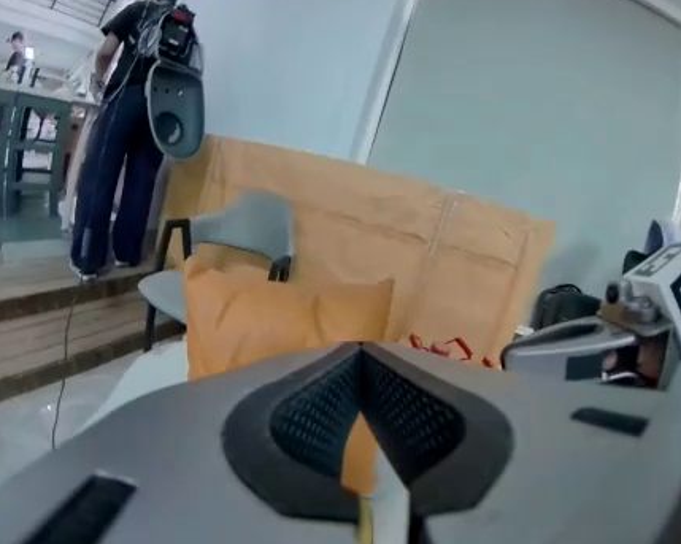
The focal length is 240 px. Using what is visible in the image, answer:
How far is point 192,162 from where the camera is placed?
1198 mm

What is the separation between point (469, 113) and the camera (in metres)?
0.837

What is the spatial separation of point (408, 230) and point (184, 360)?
30.57 inches

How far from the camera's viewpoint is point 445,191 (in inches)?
30.67

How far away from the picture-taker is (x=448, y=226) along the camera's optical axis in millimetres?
799

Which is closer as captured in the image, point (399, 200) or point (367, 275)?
point (399, 200)

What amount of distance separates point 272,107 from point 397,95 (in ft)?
2.080

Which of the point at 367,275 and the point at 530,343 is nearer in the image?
the point at 530,343

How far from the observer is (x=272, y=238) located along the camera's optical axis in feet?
3.147

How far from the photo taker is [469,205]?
75.8 cm

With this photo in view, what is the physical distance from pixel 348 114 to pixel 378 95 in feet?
0.691

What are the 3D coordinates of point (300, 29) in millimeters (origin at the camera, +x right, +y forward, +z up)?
(-232, 835, 1230)

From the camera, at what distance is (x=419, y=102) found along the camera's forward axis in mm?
903

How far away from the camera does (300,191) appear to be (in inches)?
38.37

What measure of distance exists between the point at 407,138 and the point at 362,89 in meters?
0.311

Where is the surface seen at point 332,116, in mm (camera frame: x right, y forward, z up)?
(-42, 891, 667)

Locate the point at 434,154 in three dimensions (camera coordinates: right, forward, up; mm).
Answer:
(429, 948, 524)

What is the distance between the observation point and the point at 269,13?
2.853 feet

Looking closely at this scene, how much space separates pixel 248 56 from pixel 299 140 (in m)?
0.709

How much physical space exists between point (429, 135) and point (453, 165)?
0.182 metres

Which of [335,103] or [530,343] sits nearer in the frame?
[530,343]
